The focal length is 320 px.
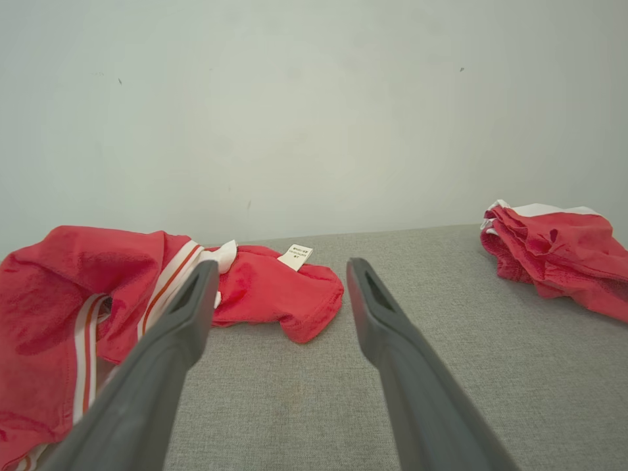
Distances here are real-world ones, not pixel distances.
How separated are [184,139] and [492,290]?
545 mm

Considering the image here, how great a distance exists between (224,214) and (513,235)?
1.616ft

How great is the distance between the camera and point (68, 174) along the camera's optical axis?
613mm

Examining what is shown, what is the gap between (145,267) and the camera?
25.2 centimetres

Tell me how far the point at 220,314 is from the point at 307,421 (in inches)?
4.71

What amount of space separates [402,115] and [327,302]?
417 mm

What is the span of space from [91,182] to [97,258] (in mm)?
497

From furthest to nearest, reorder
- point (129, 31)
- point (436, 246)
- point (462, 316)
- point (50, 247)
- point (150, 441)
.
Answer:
point (129, 31), point (436, 246), point (462, 316), point (50, 247), point (150, 441)

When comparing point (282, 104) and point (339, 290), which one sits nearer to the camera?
point (339, 290)

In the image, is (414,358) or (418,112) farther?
(418,112)

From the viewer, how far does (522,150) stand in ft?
1.955

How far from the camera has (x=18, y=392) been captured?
18.8cm

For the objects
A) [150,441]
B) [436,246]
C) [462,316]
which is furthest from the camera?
[436,246]

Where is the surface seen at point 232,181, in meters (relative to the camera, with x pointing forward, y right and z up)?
(0.619, -0.157, 0.104)

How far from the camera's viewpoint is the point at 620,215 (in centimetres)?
63.4

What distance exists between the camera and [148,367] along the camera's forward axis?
0.065 meters

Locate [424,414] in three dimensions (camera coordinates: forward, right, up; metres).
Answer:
(0.063, 0.022, -0.036)

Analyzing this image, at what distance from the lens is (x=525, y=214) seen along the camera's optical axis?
0.385 meters

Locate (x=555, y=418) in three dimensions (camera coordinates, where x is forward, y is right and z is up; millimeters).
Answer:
(204, 157, -119)

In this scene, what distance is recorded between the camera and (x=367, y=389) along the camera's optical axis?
0.228 m

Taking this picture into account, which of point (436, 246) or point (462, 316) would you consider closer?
point (462, 316)

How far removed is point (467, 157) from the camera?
60.1 centimetres

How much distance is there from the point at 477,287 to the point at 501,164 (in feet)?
1.213
